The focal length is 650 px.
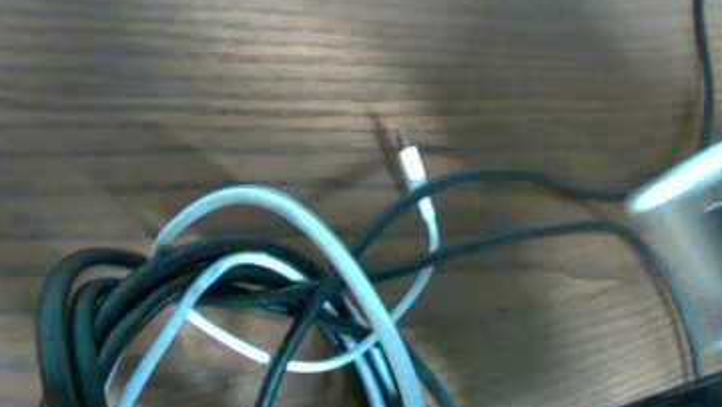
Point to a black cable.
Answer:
(75, 401)

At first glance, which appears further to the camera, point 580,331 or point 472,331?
point 580,331

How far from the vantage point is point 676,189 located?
124mm

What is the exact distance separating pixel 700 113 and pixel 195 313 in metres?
0.286

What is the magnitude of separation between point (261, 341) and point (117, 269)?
0.050 metres

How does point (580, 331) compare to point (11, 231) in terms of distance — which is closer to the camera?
point (11, 231)

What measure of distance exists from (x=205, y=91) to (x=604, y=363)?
0.654ft

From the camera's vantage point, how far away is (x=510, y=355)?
257 mm

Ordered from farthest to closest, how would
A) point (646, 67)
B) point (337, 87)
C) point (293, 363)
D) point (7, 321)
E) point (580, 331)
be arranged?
point (646, 67)
point (580, 331)
point (337, 87)
point (293, 363)
point (7, 321)

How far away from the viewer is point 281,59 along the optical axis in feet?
0.796

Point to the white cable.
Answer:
(265, 199)

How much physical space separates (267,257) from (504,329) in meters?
0.107

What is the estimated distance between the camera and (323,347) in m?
0.224

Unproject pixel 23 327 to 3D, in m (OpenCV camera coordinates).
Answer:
(-0.094, 0.035, 0.190)

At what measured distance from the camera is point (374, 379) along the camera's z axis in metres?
0.217

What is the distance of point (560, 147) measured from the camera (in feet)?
0.959

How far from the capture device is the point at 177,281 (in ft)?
0.642

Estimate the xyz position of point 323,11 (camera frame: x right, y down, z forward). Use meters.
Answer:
(-0.014, -0.074, 0.255)

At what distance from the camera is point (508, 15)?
0.972 ft
